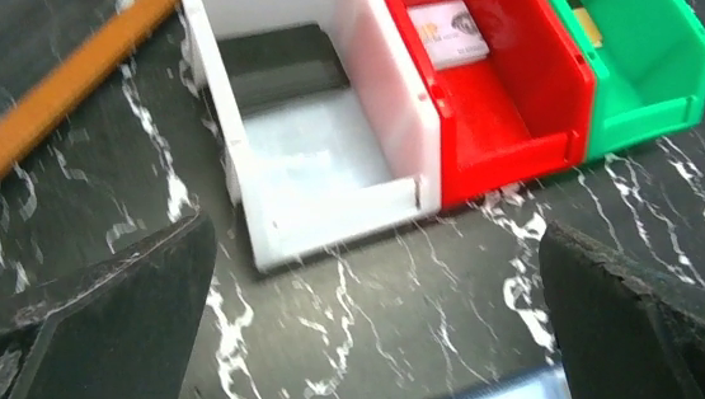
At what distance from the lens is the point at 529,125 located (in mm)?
419

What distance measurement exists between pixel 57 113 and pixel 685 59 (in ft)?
1.47

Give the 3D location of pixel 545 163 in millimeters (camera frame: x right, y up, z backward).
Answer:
(134, 25, -373)

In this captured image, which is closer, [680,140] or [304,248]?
[304,248]

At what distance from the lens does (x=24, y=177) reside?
0.34 meters

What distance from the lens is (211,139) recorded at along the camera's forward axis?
0.37 meters

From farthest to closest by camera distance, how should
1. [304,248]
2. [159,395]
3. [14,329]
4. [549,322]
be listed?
1. [549,322]
2. [304,248]
3. [159,395]
4. [14,329]

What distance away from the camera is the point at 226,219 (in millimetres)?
354

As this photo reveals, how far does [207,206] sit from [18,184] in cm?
11.1

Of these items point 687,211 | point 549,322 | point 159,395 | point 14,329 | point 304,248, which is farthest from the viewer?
point 687,211

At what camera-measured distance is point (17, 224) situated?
330 mm

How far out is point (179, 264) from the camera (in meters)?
0.13

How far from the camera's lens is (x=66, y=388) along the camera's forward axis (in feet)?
0.28

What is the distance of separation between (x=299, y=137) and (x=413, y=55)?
0.10m

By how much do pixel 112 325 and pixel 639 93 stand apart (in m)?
0.47

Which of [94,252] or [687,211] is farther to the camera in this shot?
[687,211]

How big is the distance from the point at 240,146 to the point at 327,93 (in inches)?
4.87

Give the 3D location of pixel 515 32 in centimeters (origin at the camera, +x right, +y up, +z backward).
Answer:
(12.4, 12.7, -40.3)

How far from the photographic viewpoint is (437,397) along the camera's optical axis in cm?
33.9

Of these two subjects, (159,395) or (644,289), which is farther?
(159,395)

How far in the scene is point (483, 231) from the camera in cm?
38.5

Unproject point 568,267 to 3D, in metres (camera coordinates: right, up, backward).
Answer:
(0.050, -0.016, -0.126)

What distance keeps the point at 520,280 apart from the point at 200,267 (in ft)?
0.92
